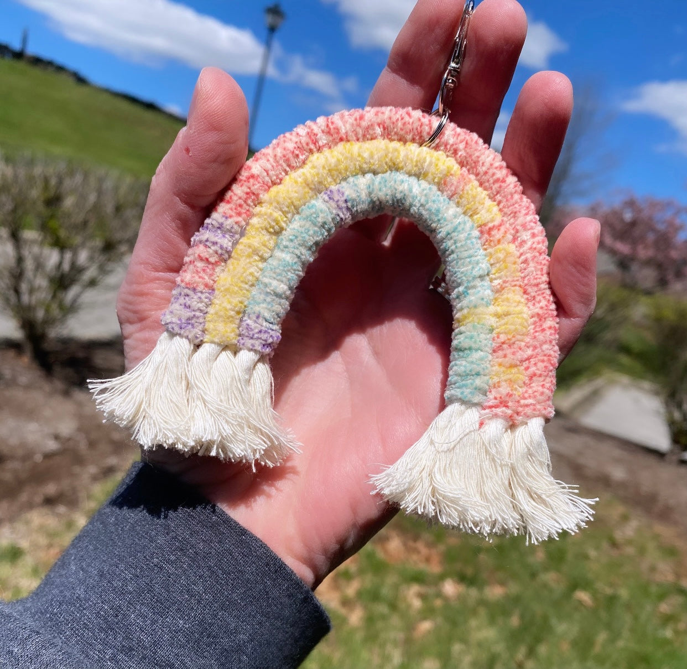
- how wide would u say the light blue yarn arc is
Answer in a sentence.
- Side to side, the width of the light blue yarn arc is about 5.9cm.
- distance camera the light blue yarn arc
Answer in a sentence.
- The estimated depth of the light blue yarn arc from the camera is 22.4cm.
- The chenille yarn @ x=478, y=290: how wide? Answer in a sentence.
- A grasp on the chenille yarn @ x=478, y=290 requires a jaw opening of about 10.5cm.
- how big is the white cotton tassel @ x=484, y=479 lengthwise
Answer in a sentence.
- The longest visible dimension of the white cotton tassel @ x=484, y=479 is 5.2cm.
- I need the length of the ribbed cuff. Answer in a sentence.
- The estimated length of the ribbed cuff is 7.3cm.
